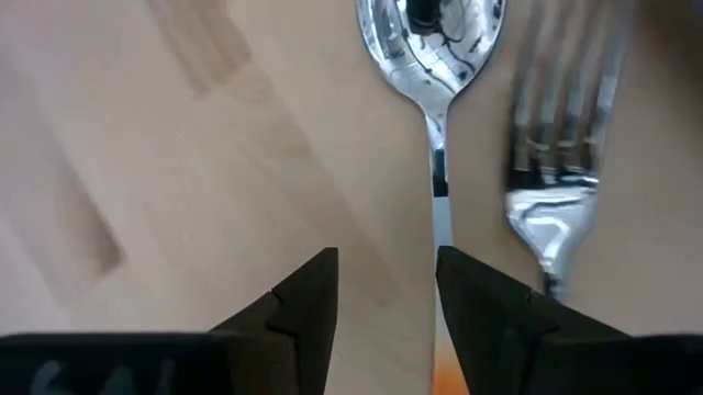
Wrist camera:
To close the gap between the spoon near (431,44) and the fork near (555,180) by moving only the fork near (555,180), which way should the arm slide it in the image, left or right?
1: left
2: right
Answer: 1
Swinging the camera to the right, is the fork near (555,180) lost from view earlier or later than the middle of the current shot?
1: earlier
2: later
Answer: 2
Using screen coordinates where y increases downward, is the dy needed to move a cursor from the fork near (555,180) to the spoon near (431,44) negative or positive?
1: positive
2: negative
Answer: 2
